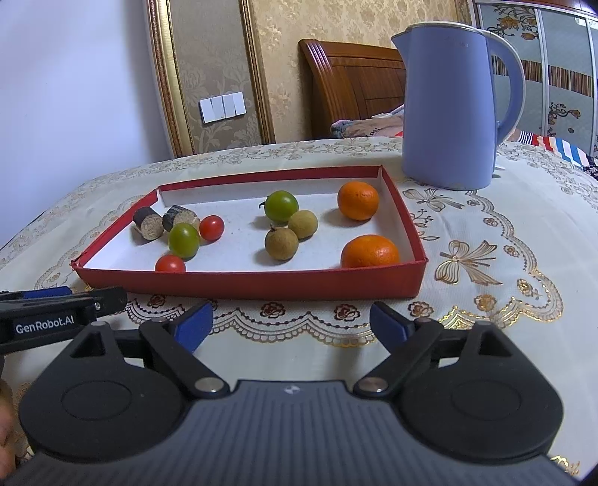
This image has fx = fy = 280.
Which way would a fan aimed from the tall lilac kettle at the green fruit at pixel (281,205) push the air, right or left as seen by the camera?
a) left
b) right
a) left
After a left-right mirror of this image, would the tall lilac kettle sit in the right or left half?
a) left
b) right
a) left
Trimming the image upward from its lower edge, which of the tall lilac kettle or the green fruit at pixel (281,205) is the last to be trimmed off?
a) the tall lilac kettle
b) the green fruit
a) the tall lilac kettle
